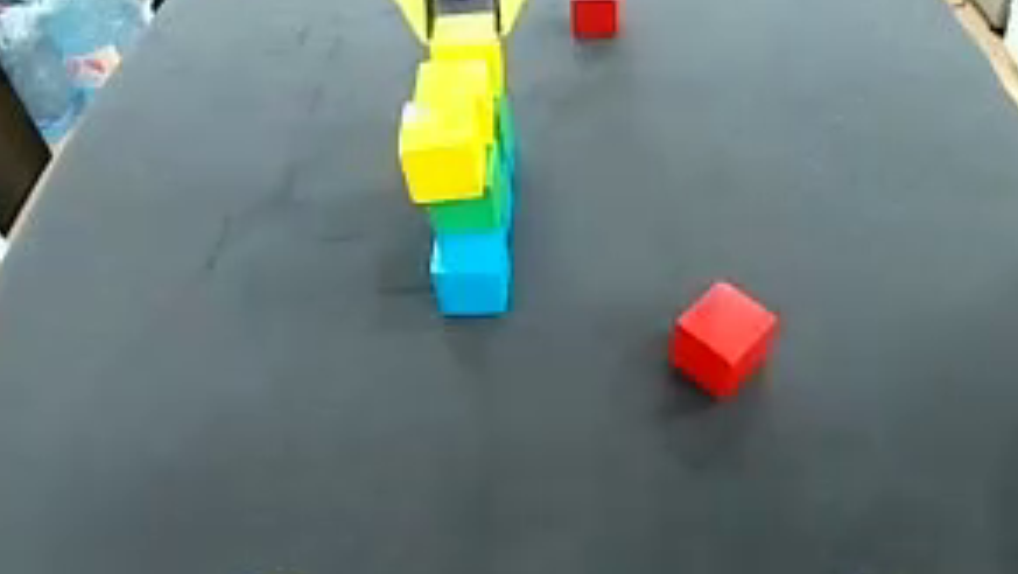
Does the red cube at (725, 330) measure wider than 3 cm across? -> yes
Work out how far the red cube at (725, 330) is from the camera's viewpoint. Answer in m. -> 0.293 m
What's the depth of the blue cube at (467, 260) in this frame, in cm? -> 31.8 cm
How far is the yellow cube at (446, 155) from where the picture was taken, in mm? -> 281 mm
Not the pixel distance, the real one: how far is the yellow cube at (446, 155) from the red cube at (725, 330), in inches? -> 5.2 in
